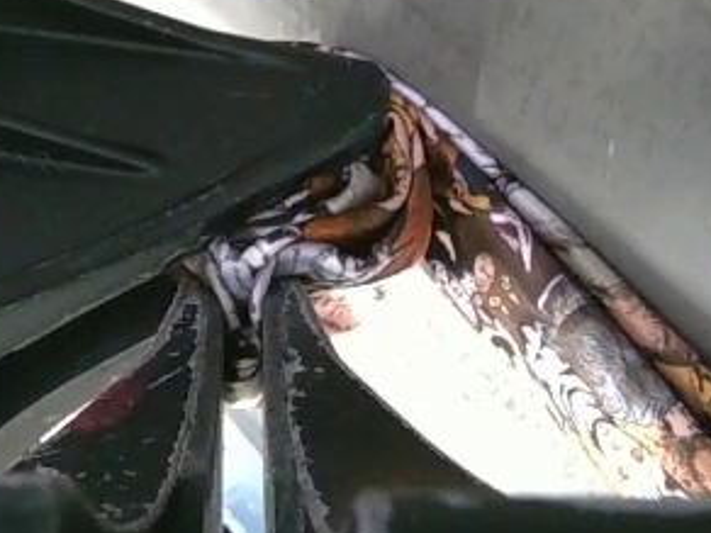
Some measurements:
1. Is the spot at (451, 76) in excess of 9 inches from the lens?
No.
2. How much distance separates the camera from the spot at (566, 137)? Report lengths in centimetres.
12.2 centimetres.
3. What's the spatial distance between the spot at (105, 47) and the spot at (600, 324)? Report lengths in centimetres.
8.1 centimetres.
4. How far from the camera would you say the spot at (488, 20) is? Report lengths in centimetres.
11.9 centimetres.
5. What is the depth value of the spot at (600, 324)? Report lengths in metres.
0.132 metres.
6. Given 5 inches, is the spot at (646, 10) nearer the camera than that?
Yes.
